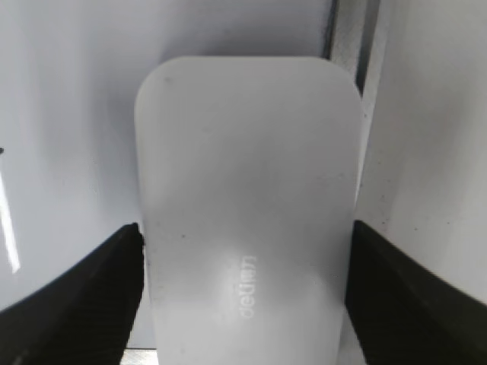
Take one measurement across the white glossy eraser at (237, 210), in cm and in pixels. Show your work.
Actual size ~ 5.8 cm
Opposite edges: (142, 210), (353, 210)
Apparent size = 353 - 142 = 211 px
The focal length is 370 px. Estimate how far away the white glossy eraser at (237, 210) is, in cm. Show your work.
Distance = focal length * actual size / apparent size = 370 * 5.8 / 211 = 10.2 cm
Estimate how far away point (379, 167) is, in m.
0.147
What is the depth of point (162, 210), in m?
0.102
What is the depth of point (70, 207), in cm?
14.6
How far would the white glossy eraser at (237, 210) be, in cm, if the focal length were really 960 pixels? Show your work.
Distance = focal length * actual size / apparent size = 960 * 5.8 / 211 = 26.4 cm
